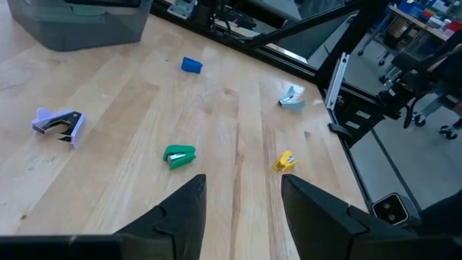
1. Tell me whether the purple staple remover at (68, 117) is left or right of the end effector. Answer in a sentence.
Compared with the jaws, the purple staple remover at (68, 117) is off to the left.
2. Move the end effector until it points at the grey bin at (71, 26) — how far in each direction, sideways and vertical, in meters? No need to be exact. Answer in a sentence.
For the TCP to aim directly at the grey bin at (71, 26), the required in-plane correction is 0.23 m left and 0.09 m up.
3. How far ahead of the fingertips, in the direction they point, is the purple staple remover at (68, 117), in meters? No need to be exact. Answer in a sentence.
Measured along the approach axis, the fingertips are short of the purple staple remover at (68, 117) by 0.17 m.
